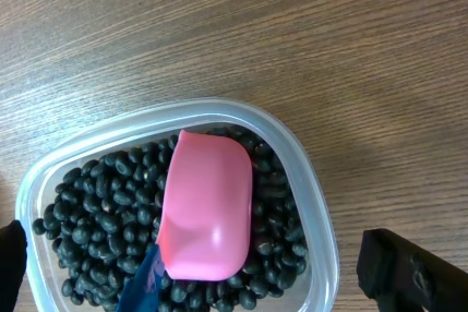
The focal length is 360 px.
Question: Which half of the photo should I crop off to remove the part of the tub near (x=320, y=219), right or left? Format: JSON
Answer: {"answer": "right"}

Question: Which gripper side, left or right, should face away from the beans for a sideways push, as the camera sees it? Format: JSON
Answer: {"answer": "right"}

